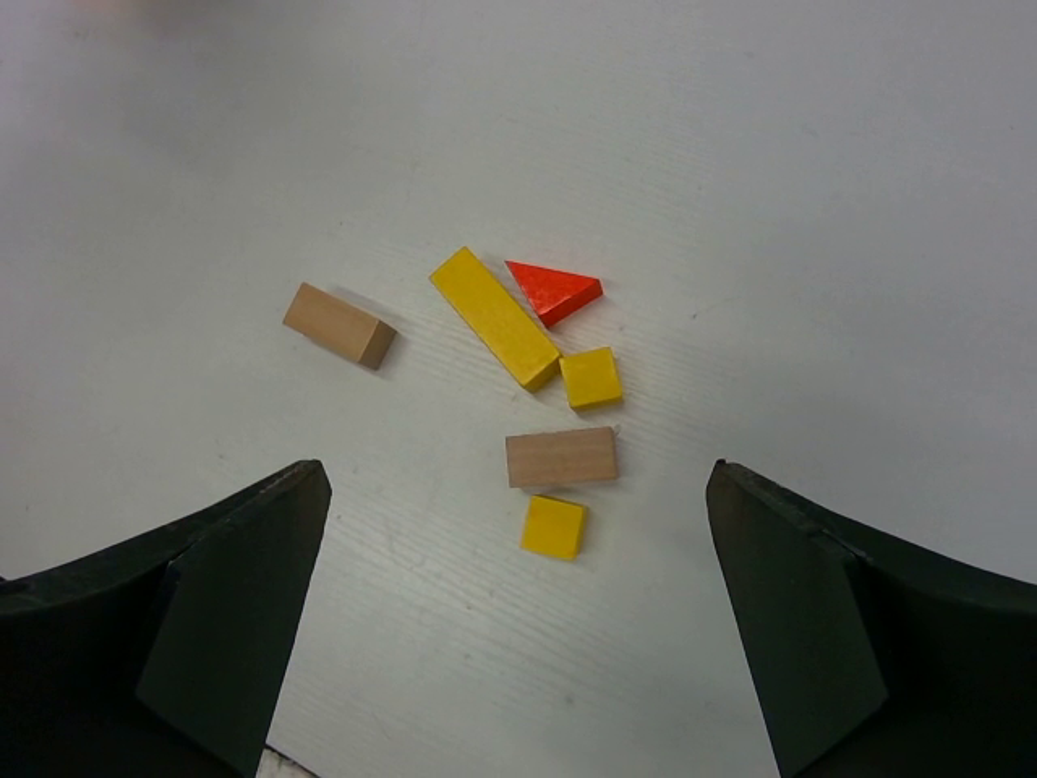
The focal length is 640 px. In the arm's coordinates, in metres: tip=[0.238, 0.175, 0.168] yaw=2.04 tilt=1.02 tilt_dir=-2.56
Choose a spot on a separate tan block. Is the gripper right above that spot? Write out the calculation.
Separate tan block: at (358, 336)
Spot straight below the gripper: (577, 480)
Offset right in the picture ≈ -0.109 m
Offset up in the picture ≈ 0.072 m
Picture right, in the arm's axes = (cos(yaw), sin(yaw)) = (cos(2.04), sin(2.04)) = (-0.452, 0.892)
Picture up, in the arm's axes = (-sin(yaw), cos(yaw)) = (-0.892, -0.452)
Move = offset right · picture right + offset up · picture up = -0.109 · (-0.452, 0.892) + 0.072 · (-0.892, -0.452) = (-0.015, -0.130) m
Goal = tip + move = (0.238, 0.175) + (-0.015, -0.130) = (0.223, 0.045) m
Length of the move = √((-0.015)² + (-0.130)²) = 0.131 m
Lined up (within 0.02 m)? 0.131 ≥ 0.02, so no
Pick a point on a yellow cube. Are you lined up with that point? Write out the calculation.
Yellow cube: at (592, 373)
Spot straight below the gripper: (577, 480)
Offset right in the picture ≈ 0.008 m
Offset up in the picture ≈ 0.049 m
Picture right, in the arm's axes = (cos(yaw), sin(yaw)) = (cos(2.04), sin(2.04)) = (-0.452, 0.892)
Picture up, in the arm's axes = (-sin(yaw), cos(yaw)) = (-0.892, -0.452)
Move = offset right · picture right + offset up · picture up = 0.008 · (-0.452, 0.892) + 0.049 · (-0.892, -0.452) = (-0.047, -0.015) m
Goal = tip + move = (0.238, 0.175) + (-0.047, -0.015) = (0.191, 0.160) m
Length of the move = √((-0.047)² + (-0.015)²) = 0.049 m
Lined up (within 0.02 m)? 0.049 ≥ 0.02, so no
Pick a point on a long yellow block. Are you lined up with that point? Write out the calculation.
Long yellow block: at (470, 287)
Spot straight below the gripper: (577, 480)
Offset right in the picture ≈ -0.051 m
Offset up in the picture ≈ 0.094 m
Picture right, in the arm's axes = (cos(yaw), sin(yaw)) = (cos(2.04), sin(2.04)) = (-0.452, 0.892)
Picture up, in the arm's axes = (-sin(yaw), cos(yaw)) = (-0.892, -0.452)
Move = offset right · picture right + offset up · picture up = -0.051 · (-0.452, 0.892) + 0.094 · (-0.892, -0.452) = (-0.061, -0.088) m
Goal = tip + move = (0.238, 0.175) + (-0.061, -0.088) = (0.177, 0.087) m
Length of the move = √((-0.061)² + (-0.088)²) = 0.107 m
Lined up (within 0.02 m)? 0.107 ≥ 0.02, so no
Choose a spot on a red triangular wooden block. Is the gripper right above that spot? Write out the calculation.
Red triangular wooden block: at (556, 292)
Spot straight below the gripper: (577, 480)
Offset right in the picture ≈ -0.008 m
Offset up in the picture ≈ 0.088 m
Picture right, in the arm's axes = (cos(yaw), sin(yaw)) = (cos(2.04), sin(2.04)) = (-0.452, 0.892)
Picture up, in the arm's axes = (-sin(yaw), cos(yaw)) = (-0.892, -0.452)
Move = offset right · picture right + offset up · picture up = -0.008 · (-0.452, 0.892) + 0.088 · (-0.892, -0.452) = (-0.075, -0.047) m
Goal = tip + move = (0.238, 0.175) + (-0.075, -0.047) = (0.163, 0.128) m
Length of the move = √((-0.075)² + (-0.047)²) = 0.089 m
Lined up (within 0.02 m)? 0.089 ≥ 0.02, so no
